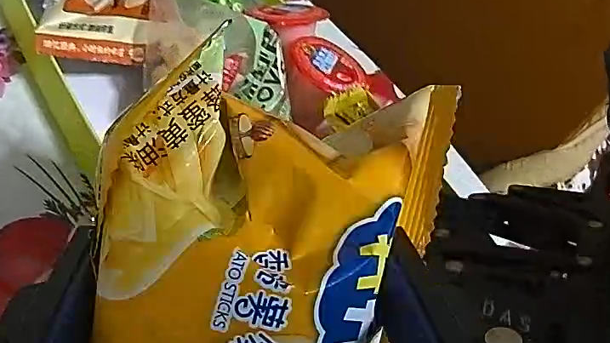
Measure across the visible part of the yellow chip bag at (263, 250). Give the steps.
Actual size ≈ 5.5 cm
Opposite edges: (98, 213), (381, 277)
Size in pixels = sqrt((381 - 98)^2 + (277 - 213)^2) = 290 px
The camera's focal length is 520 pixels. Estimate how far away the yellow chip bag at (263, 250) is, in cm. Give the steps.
Distance = focal length * actual size / size in pixels = 520 * 5.5 / 290 = 9.9 cm
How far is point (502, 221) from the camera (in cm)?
22.2
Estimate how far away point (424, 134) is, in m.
0.109
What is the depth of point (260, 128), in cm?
10.4
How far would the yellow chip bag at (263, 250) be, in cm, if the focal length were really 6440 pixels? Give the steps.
Distance = focal length * actual size / size in pixels = 6440 * 5.5 / 290 = 122.1 cm
